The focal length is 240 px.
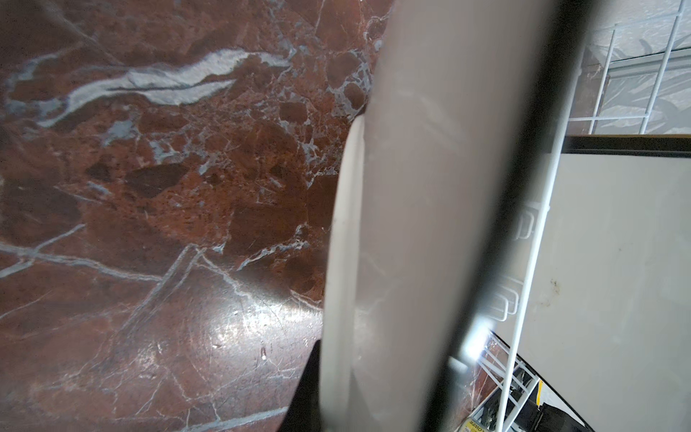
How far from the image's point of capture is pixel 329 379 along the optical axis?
0.072m

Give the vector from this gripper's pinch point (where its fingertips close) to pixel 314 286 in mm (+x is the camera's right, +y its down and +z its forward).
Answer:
(-25, 7, 115)

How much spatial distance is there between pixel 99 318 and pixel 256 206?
0.099m

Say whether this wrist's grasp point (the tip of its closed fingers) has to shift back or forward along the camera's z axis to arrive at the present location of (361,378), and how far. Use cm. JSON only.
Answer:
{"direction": "back", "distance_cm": 2.0}

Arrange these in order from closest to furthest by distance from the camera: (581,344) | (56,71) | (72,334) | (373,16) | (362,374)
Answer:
(362,374) → (56,71) → (72,334) → (373,16) → (581,344)

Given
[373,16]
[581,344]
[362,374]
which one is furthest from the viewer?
[581,344]

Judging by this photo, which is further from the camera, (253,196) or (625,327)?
(625,327)

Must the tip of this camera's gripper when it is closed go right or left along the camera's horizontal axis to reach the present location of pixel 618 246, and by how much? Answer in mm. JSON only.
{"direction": "right", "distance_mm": 224}

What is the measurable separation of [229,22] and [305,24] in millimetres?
48

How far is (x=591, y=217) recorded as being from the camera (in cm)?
21.2

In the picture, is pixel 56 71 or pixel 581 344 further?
pixel 581 344

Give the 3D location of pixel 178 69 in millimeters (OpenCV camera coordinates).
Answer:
(-88, -72, 129)

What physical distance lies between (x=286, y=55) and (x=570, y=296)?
31.3 cm

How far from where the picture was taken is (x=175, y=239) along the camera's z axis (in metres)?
0.143

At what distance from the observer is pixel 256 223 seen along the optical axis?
0.169 m

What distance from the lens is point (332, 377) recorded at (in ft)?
0.237

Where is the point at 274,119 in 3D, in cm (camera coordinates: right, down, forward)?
(-4.7, -6.0, 16.2)

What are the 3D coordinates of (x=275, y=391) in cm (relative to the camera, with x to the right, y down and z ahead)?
(-6.0, 14.3, 20.9)

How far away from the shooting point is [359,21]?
0.182 meters

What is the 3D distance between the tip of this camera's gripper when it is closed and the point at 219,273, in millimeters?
108

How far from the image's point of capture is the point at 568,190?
0.738 feet

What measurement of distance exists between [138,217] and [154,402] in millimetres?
115

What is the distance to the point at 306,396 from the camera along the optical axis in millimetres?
66

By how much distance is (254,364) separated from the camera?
19.1 centimetres

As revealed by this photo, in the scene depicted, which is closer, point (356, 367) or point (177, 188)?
point (356, 367)

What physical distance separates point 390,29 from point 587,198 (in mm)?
218

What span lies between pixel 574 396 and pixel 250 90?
365 millimetres
